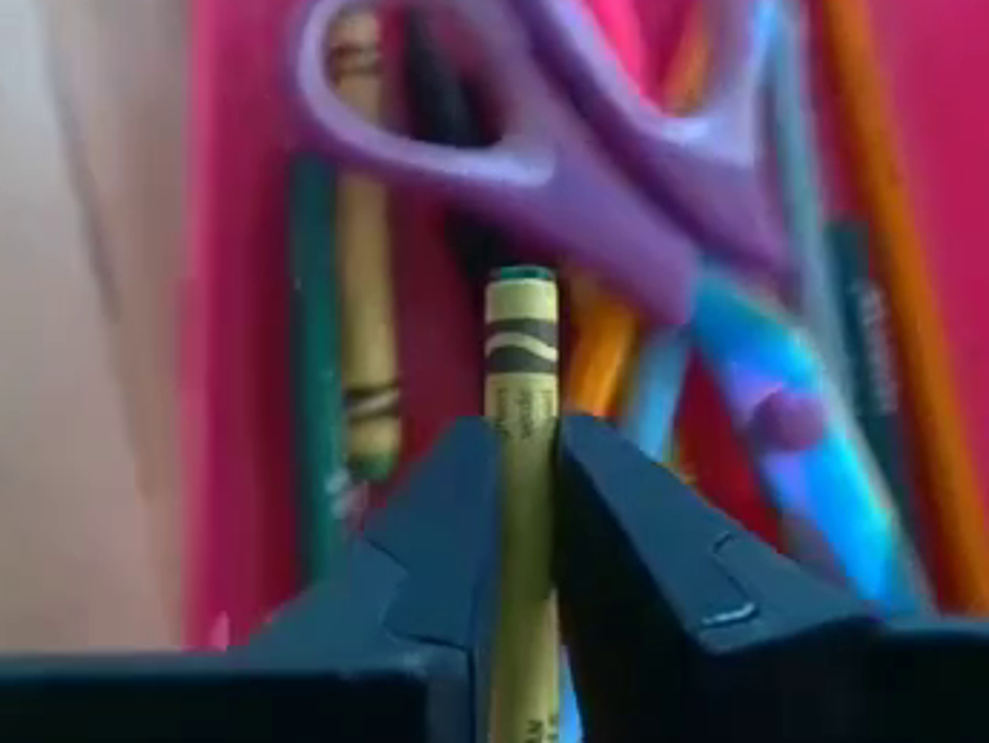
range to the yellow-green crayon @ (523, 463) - 9.5 centimetres.
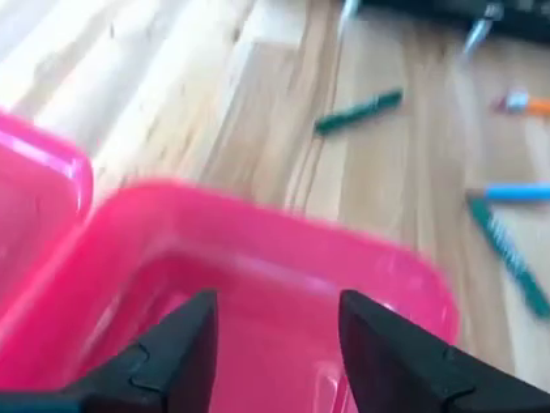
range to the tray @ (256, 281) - 18.6 centimetres.
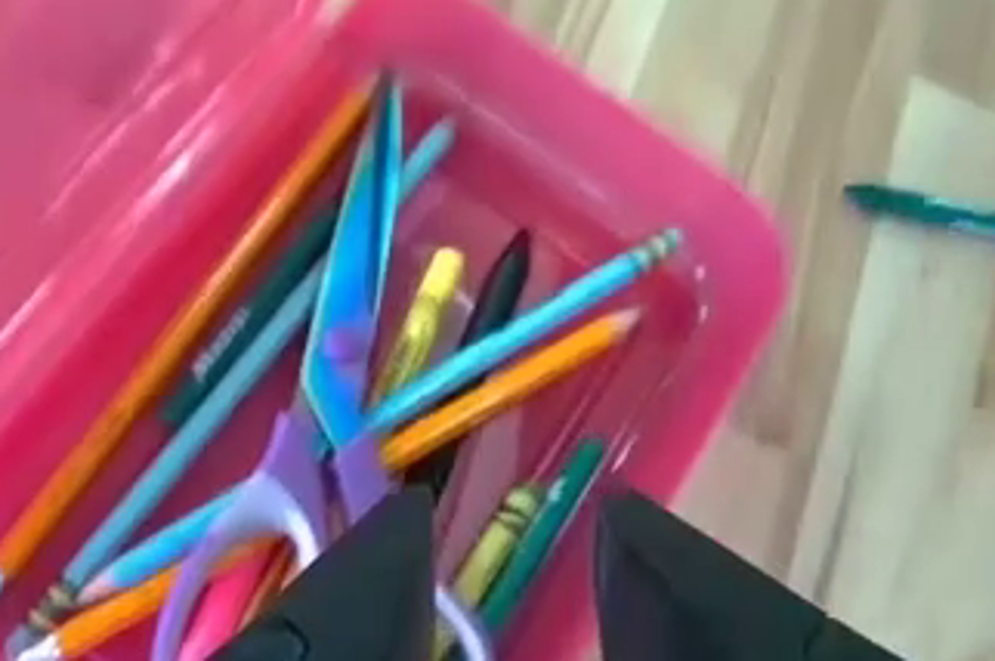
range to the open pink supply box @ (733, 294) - 27.3 centimetres.
